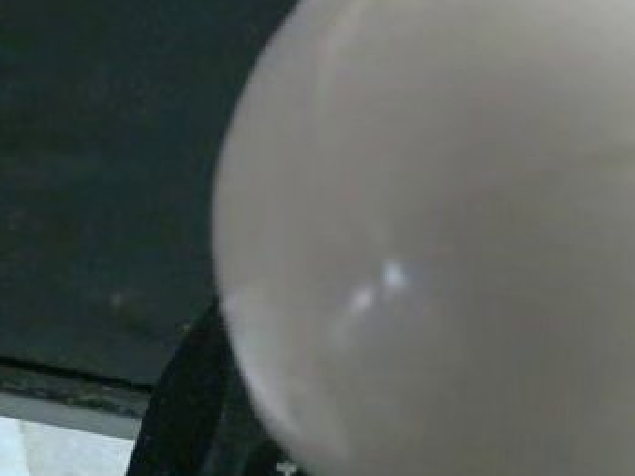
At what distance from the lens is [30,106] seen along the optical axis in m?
0.439

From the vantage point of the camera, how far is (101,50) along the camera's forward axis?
0.468 metres

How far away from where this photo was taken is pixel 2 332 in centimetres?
37.0

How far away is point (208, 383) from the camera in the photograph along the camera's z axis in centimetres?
7.2

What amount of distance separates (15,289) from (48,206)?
0.049m

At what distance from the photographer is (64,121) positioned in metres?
0.437

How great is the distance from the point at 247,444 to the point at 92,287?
13.26 inches

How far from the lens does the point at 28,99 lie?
442mm

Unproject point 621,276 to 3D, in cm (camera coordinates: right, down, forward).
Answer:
(3.0, 0.4, 7.1)

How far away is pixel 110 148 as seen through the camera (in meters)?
0.430

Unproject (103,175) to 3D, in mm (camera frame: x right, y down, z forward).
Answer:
(-118, -35, 420)

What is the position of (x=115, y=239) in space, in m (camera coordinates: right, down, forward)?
(-0.105, 0.000, 0.401)

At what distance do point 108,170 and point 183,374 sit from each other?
36.7cm

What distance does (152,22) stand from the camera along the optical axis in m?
0.486

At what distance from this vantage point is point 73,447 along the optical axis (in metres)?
0.765
